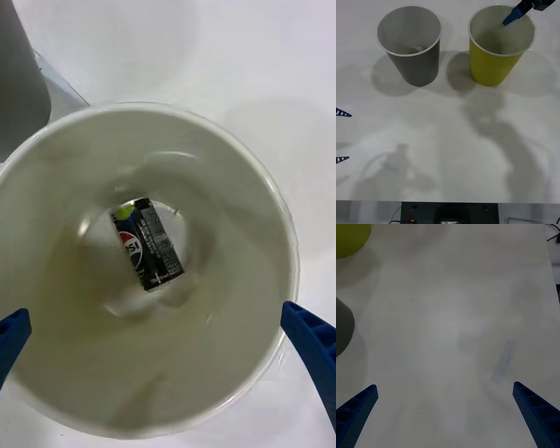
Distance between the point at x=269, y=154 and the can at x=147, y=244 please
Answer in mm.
216

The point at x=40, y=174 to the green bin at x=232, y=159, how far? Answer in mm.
140

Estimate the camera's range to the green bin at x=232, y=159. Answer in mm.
232

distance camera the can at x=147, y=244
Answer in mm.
376

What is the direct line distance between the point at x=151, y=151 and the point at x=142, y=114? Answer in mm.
56

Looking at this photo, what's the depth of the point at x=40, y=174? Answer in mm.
241

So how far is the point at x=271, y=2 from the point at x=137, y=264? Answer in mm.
429

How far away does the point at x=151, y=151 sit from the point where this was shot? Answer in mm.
280

